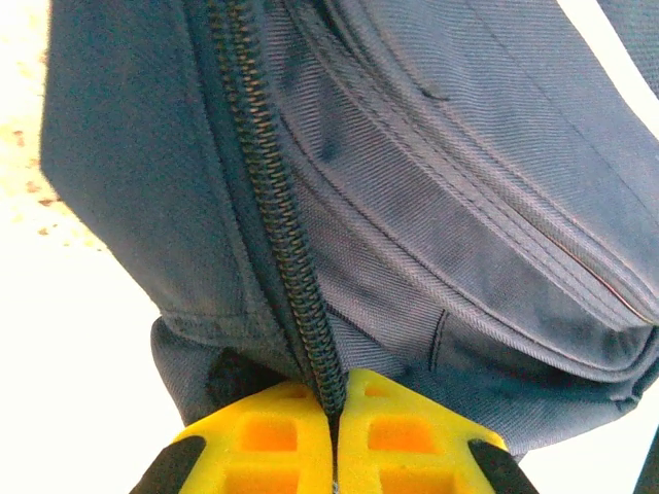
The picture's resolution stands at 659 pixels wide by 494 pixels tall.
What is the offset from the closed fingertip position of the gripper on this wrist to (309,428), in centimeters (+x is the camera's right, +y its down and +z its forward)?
(-0.5, -0.4, -2.6)

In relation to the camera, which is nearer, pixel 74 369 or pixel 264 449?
pixel 264 449

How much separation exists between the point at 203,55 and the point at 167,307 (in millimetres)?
51

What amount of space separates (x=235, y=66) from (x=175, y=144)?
1.9cm

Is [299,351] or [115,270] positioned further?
[115,270]

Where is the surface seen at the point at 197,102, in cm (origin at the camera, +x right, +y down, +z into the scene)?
(-2.2, -2.5, 6.9)

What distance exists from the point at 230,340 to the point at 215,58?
52 millimetres

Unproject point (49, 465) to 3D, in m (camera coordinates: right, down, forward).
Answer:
(-0.086, 0.068, 0.125)

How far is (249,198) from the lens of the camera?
0.070m

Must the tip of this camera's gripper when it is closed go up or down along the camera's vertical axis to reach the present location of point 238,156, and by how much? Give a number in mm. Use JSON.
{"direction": "up", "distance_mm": 50}

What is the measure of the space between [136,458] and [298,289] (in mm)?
114

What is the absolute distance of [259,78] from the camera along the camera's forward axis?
0.208 feet

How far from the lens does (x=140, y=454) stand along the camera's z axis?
0.140 metres

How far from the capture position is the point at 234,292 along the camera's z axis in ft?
0.254

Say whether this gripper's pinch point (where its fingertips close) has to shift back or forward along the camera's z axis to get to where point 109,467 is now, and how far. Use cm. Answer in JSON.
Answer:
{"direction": "forward", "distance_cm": 4.2}

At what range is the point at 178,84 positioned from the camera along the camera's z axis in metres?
0.069

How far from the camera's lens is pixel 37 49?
10.4 centimetres

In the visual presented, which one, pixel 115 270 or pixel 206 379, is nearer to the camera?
pixel 206 379

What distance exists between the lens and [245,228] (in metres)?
0.072

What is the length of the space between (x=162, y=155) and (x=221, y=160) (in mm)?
13

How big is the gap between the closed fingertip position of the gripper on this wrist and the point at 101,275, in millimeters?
81

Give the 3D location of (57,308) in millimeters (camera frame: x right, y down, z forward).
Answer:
(-79, 18, 118)

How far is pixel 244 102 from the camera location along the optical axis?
0.064m

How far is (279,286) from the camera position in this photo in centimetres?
7.3
